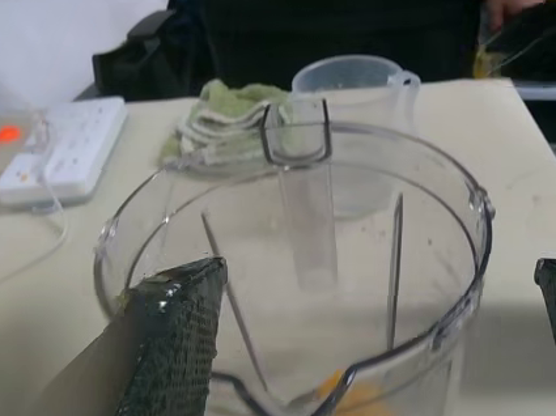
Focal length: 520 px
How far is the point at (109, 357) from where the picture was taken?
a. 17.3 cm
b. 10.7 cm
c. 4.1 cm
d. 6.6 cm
d
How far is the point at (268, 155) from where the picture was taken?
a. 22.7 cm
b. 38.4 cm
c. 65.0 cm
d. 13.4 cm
a
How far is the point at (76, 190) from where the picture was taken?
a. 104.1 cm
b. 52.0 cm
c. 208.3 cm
b
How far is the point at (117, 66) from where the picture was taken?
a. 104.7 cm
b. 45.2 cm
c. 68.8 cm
a
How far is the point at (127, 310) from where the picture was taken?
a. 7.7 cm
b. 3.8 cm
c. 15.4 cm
a
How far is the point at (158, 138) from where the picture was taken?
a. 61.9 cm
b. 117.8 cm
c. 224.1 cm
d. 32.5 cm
a
